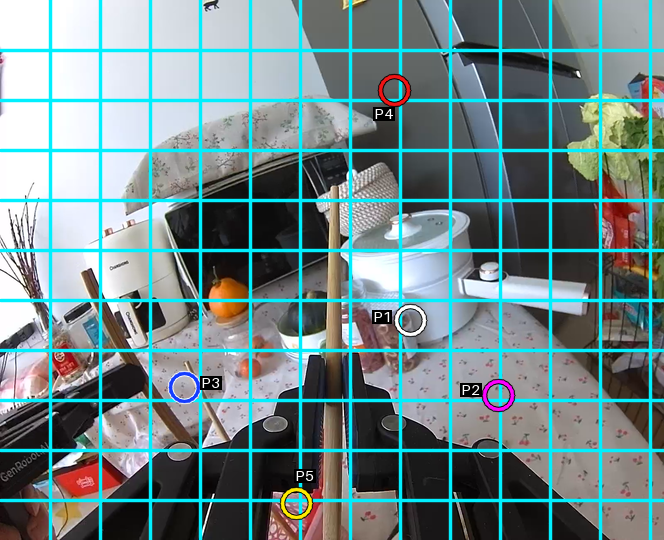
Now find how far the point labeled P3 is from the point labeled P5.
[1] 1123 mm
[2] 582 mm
2

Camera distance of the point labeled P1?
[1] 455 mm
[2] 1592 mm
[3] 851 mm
1

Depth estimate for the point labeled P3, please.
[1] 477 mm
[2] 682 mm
2

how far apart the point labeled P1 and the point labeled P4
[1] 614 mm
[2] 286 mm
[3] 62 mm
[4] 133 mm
1

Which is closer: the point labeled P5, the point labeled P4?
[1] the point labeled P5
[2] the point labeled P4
1

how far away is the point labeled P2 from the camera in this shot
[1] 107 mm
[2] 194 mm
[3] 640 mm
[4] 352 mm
4

